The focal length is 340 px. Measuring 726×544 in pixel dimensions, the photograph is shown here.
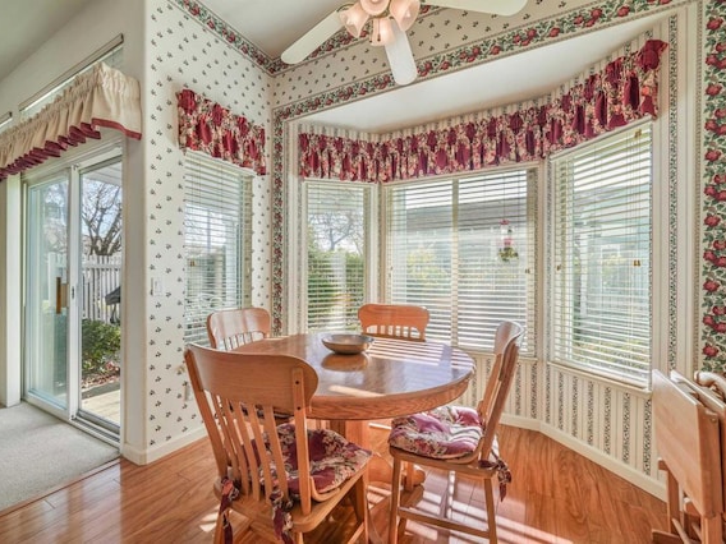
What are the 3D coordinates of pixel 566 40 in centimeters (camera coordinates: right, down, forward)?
(119, -135, 202)

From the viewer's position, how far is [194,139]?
7.54 ft

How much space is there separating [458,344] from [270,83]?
9.49 feet

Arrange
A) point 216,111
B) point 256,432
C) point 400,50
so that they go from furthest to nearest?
point 216,111
point 400,50
point 256,432

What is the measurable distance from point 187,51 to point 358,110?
1.30m

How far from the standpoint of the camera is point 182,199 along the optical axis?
2.30 meters

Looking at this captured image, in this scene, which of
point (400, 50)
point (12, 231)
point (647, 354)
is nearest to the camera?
point (400, 50)

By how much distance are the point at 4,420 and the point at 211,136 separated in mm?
2845

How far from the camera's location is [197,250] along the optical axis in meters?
2.49

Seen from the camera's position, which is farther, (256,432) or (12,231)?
(12,231)

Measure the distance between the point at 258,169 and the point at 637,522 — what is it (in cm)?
328

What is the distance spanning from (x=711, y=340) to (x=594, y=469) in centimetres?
104

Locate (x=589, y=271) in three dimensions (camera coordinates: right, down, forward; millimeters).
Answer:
(1548, -4, 2368)

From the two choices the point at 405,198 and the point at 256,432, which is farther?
the point at 405,198

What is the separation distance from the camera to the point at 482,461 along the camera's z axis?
138 cm

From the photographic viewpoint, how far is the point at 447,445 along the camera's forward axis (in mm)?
1420

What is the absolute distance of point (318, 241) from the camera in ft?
10.5

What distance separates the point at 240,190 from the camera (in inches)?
113

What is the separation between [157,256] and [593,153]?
295 centimetres

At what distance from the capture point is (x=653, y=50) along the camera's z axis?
6.10 feet

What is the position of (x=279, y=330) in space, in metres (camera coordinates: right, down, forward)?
(-0.76, 0.53, 3.06)

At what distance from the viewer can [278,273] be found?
306 centimetres

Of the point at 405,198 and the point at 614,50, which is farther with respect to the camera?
the point at 405,198
